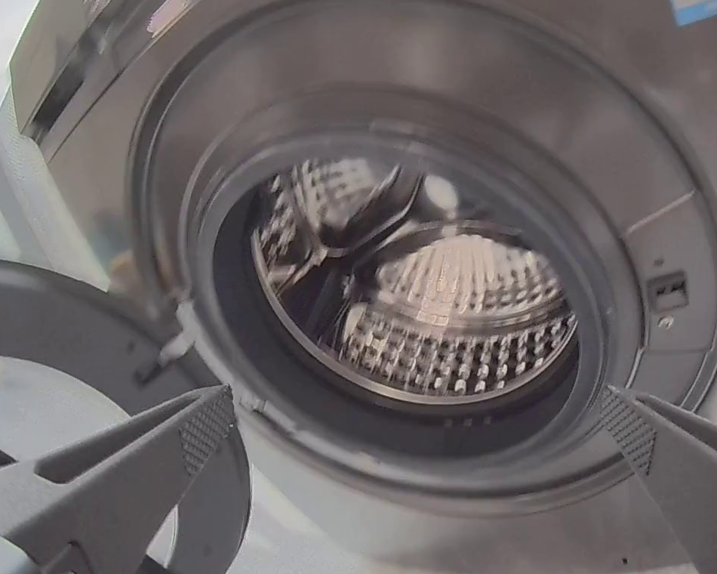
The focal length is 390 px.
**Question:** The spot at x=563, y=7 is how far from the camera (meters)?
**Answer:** 0.119

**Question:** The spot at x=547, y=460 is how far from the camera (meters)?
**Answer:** 0.299

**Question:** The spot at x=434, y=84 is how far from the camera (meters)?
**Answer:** 0.166

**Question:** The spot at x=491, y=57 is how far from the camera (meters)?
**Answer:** 0.147

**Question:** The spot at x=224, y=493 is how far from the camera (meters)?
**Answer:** 0.388

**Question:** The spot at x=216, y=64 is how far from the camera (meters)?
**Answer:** 0.204

